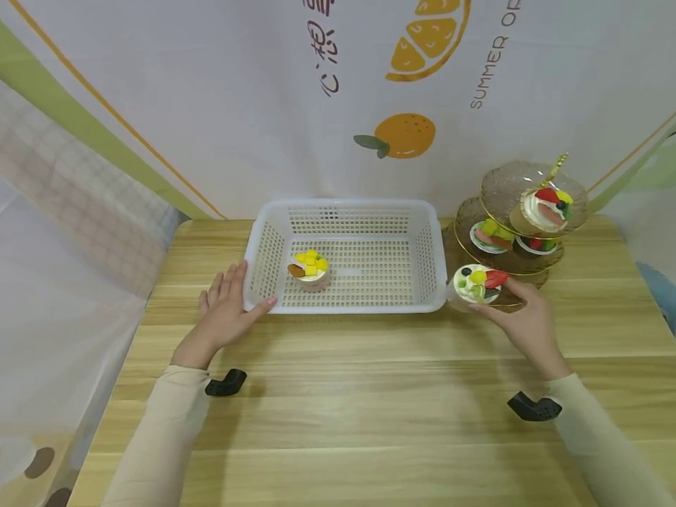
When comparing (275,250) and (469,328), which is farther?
(275,250)

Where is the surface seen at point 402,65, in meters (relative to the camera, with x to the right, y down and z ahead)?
(0.078, -0.252, 0.393)

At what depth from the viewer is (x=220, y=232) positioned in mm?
777

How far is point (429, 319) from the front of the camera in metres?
0.606

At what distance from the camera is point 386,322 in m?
0.615

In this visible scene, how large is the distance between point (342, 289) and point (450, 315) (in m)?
0.216

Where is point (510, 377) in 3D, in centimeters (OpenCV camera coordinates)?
(30.3, 24.5, 55.2)

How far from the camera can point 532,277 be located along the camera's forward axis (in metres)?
0.604

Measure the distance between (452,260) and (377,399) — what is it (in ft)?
1.118

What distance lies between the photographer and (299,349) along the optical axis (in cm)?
60.1

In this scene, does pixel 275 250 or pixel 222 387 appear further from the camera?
pixel 275 250

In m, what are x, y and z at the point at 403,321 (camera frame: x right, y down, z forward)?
(0.123, 0.143, 0.609)

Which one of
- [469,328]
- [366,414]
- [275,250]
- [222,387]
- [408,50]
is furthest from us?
[275,250]

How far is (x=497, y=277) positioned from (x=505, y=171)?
0.627 ft

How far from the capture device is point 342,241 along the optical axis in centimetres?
72.0

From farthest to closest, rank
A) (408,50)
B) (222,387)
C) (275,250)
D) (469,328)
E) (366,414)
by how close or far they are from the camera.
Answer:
1. (275,250)
2. (469,328)
3. (366,414)
4. (222,387)
5. (408,50)

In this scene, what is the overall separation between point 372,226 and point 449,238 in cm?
16.7

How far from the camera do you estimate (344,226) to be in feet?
2.337

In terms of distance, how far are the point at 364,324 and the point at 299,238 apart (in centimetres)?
25.6

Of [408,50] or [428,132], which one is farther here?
[428,132]

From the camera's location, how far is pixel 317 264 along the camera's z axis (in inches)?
24.34

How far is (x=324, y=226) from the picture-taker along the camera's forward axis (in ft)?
2.342

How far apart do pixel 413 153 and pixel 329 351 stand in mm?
406
